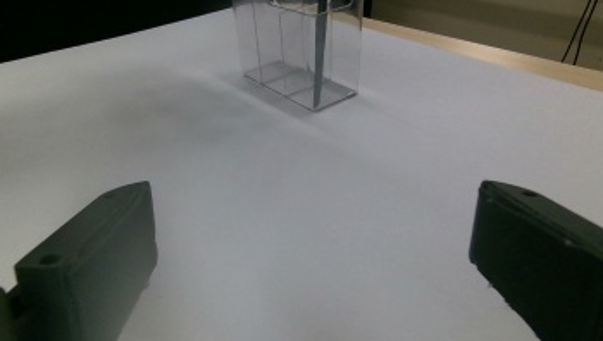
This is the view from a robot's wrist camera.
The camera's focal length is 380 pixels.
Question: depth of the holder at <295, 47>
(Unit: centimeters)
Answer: About 31.6 cm.

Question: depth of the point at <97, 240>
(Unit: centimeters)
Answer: About 6.7 cm.

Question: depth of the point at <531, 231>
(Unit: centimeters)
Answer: About 7.1 cm.

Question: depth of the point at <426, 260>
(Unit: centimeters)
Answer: About 20.4 cm.

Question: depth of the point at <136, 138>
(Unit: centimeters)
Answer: About 31.9 cm.

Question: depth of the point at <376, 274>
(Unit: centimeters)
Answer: About 19.7 cm.

